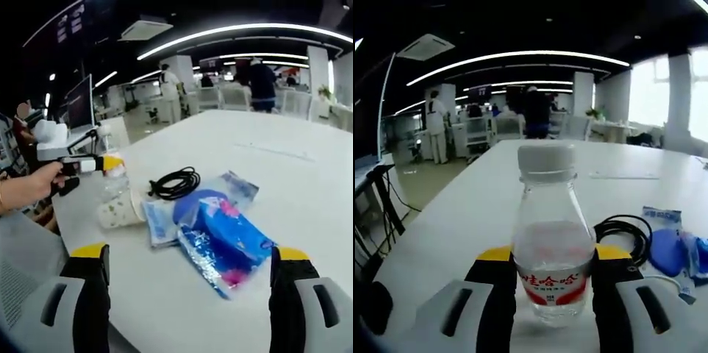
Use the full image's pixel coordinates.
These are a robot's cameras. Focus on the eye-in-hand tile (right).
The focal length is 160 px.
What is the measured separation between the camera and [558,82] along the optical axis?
502.6 centimetres

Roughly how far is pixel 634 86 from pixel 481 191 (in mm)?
4703

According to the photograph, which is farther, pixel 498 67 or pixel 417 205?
pixel 498 67

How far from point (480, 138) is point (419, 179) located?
142.6cm

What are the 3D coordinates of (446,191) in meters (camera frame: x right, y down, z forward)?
(-0.246, 0.041, 0.400)

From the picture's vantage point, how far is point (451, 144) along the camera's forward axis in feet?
10.359

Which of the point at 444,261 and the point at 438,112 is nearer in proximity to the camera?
the point at 444,261

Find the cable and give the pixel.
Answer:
(625, 228)

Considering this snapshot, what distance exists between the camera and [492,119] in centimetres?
230.6

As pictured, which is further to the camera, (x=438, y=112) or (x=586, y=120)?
(x=438, y=112)

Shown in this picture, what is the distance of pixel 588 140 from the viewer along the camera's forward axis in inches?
84.73

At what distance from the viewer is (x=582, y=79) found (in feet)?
15.733

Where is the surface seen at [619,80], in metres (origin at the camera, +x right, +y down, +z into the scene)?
(2.756, -3.195, 3.785)

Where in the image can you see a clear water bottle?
(548, 213)

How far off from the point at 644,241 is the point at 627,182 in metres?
0.281

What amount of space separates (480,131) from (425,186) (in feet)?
4.508

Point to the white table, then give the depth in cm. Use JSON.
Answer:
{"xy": [467, 213], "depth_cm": 31.2}

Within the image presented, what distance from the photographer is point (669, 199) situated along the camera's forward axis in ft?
1.021

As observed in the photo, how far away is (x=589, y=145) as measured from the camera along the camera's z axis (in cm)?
86.3

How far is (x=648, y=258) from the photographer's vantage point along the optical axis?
163mm
